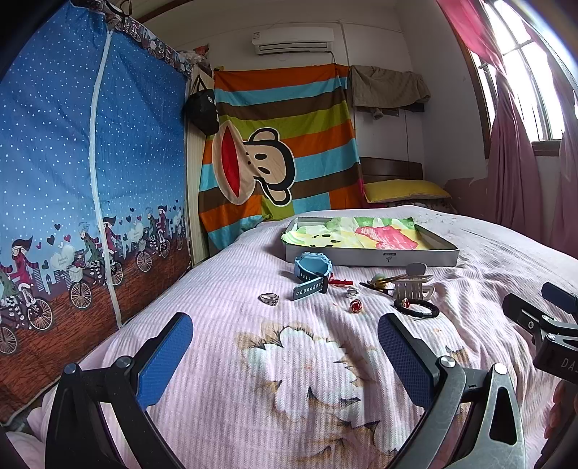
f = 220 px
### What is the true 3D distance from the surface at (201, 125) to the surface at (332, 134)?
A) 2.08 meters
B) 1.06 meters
B)

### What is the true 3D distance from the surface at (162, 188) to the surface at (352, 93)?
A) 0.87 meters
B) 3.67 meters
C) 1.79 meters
C)

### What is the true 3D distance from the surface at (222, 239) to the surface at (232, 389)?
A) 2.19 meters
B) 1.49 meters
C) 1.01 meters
B)

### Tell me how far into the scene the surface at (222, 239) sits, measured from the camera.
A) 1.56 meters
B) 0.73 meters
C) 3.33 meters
A)

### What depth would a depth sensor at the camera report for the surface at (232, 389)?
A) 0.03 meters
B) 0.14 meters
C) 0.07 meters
B)

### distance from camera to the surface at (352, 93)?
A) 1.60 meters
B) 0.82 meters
A)

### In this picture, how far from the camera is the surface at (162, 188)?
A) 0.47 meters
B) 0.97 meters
B)

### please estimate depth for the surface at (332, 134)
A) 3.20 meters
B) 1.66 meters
B)

